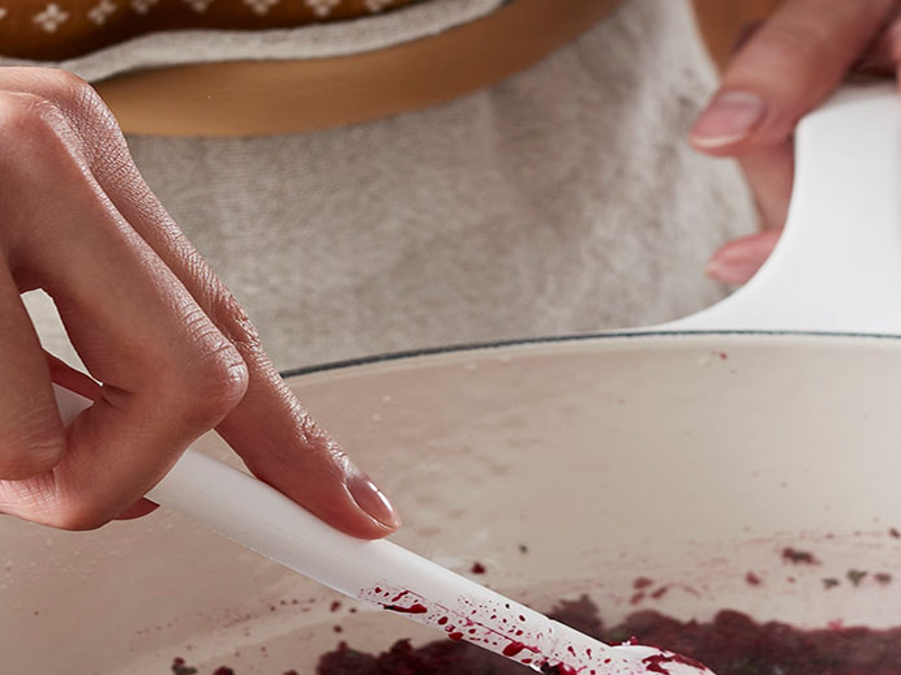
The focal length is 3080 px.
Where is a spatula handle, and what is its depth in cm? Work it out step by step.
Position in the image: (305, 536)
Edges: (159, 480), (498, 601)
Apparent size = sqrt((498 - 159)**2 + (601 - 480)**2) = 360 px
Real size ~ 6.7 cm
Depth = focal length * real size / apparent size = 3080 * 6.7 / 360 = 57.3 cm
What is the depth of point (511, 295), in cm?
83.0
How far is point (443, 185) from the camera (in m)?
0.795
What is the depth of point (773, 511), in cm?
71.2
